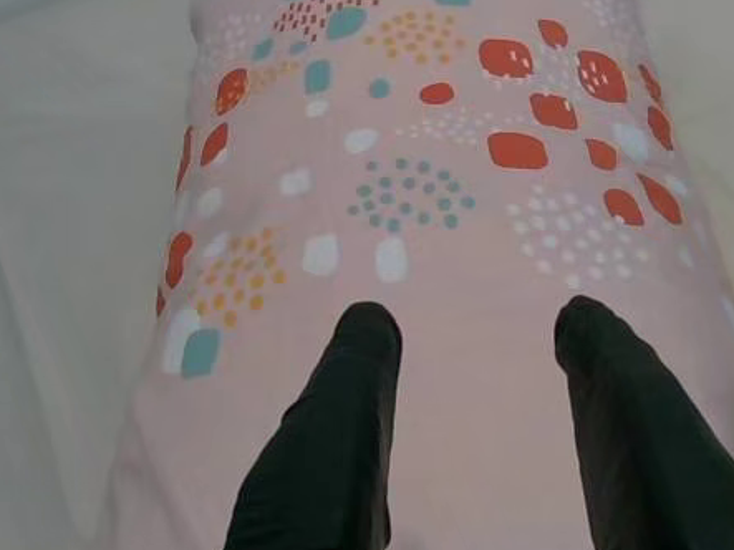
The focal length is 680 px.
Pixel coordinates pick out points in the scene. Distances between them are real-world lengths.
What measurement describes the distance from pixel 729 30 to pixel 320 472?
25.55 inches

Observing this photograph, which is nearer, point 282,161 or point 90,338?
point 282,161

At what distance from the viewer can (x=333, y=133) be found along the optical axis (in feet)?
1.214

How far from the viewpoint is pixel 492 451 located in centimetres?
26.3

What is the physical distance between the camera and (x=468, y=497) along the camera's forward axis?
0.258m

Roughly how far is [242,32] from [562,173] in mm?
259

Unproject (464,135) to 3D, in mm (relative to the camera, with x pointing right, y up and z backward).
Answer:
(52, 74, -346)

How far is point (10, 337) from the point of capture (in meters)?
0.549

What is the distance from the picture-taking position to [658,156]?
0.361 meters

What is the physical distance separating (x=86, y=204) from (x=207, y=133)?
0.229 metres

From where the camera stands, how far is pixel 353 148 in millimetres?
360

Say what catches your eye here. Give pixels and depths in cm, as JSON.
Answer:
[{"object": "pink cloth", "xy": [439, 214], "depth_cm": 32.1}]

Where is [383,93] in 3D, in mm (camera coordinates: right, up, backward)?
(10, 103, -375)

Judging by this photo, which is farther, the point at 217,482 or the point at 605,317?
the point at 217,482

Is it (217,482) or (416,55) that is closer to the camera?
(217,482)

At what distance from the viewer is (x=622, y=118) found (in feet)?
1.193

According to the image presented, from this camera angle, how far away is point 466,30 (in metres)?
0.396

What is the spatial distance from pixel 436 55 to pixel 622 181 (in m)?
0.133
